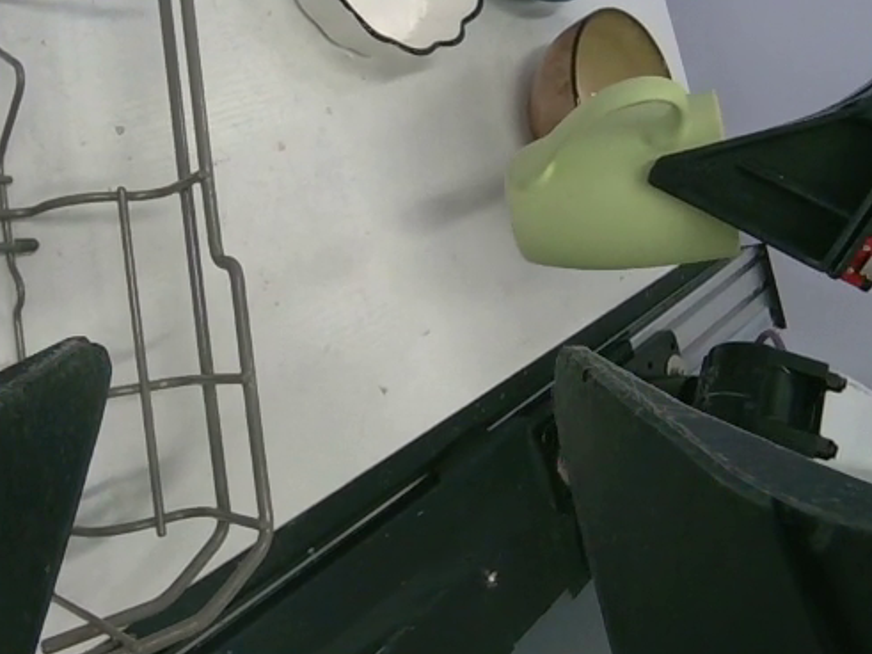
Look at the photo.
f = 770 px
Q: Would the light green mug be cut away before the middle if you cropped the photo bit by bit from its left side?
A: no
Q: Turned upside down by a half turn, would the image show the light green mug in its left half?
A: yes
